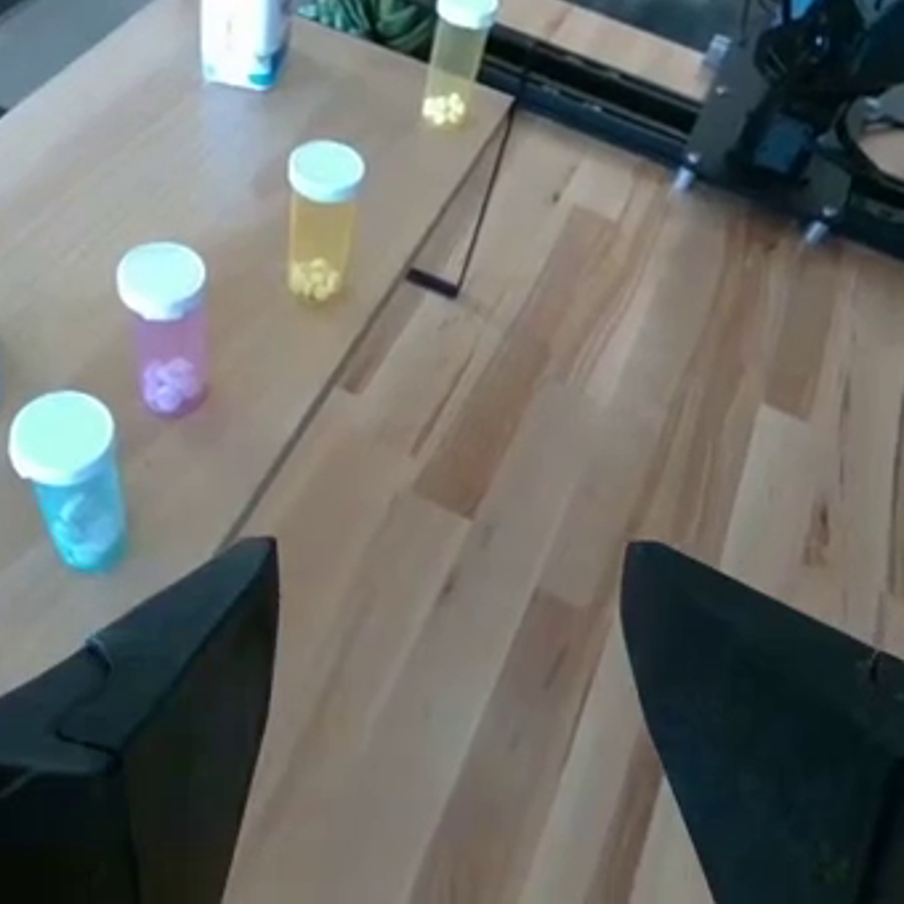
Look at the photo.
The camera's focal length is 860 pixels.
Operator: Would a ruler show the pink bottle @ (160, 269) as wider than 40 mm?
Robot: No
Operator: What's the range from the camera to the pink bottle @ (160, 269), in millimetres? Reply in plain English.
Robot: Approximately 267 mm.
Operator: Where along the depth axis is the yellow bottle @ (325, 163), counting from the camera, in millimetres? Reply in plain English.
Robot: 308 mm from the camera.
